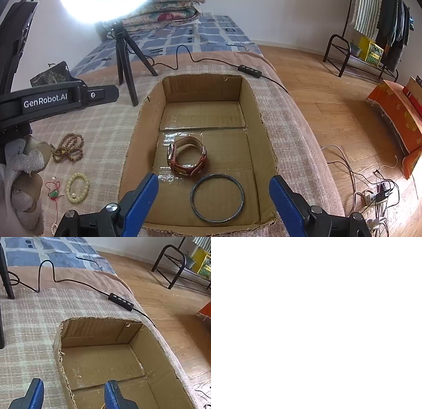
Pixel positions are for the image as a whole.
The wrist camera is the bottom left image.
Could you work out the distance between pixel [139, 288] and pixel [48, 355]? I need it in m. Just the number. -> 1.260
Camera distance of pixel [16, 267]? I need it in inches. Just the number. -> 16.7
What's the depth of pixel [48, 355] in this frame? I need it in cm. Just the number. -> 28.0
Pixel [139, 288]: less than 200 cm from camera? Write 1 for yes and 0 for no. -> 1
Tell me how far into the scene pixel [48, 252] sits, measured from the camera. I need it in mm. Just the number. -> 603
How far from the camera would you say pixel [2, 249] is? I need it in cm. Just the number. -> 22.8
